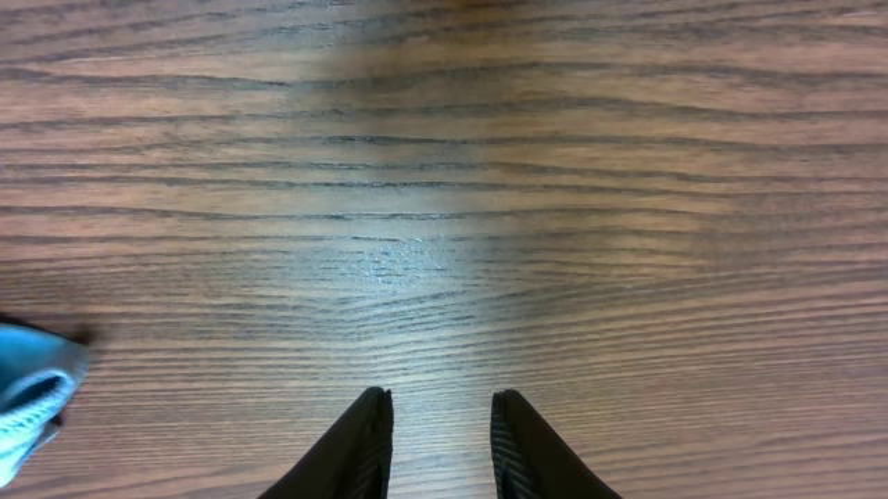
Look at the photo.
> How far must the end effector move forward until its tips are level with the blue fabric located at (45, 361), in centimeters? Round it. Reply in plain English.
For the fingertips to be even with the blue fabric located at (45, 361), the arm must advance 4 cm.
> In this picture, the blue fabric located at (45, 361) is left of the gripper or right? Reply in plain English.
Relative to the gripper, the blue fabric located at (45, 361) is on the left.
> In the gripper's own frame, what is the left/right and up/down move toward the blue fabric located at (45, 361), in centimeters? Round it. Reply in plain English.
To line the gripper up with the blue fabric located at (45, 361) in its own frame, it should move 13 cm to the left and 2 cm down.
